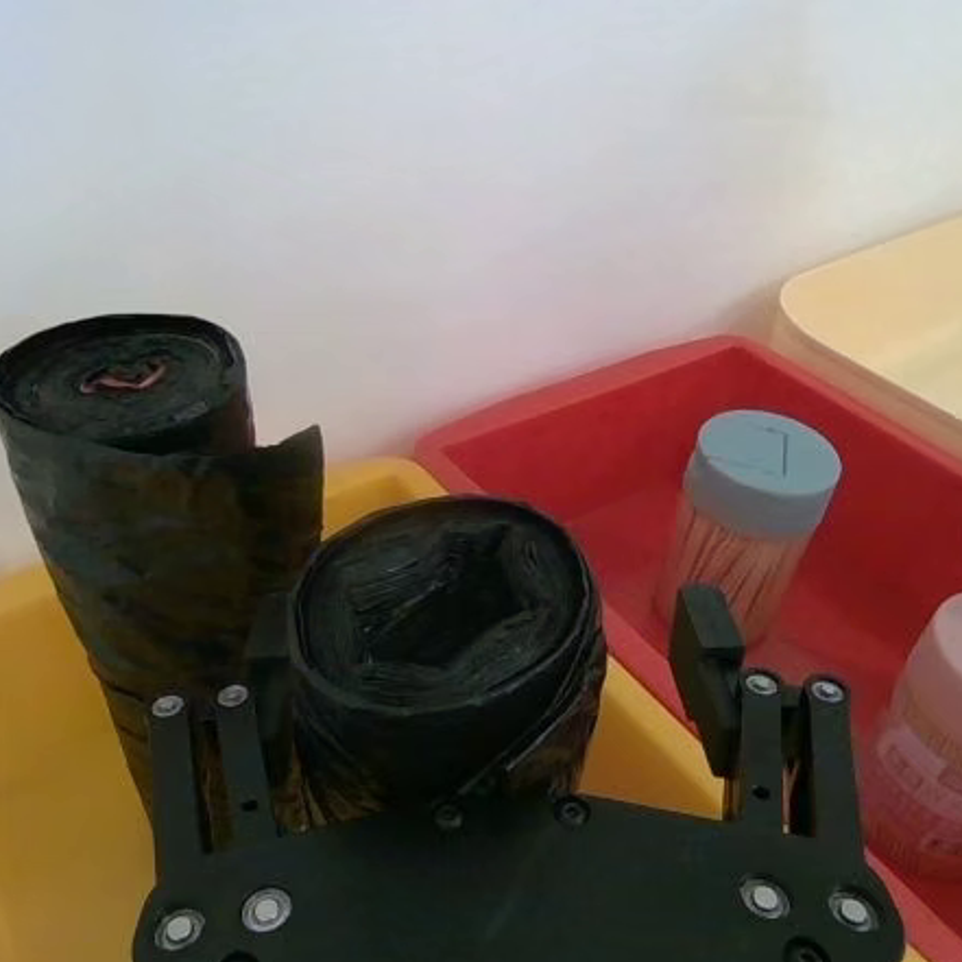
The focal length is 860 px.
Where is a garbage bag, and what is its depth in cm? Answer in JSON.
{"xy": [169, 522], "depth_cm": 15.4}
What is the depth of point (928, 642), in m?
0.246
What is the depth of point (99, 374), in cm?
16.4
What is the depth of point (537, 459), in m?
0.358
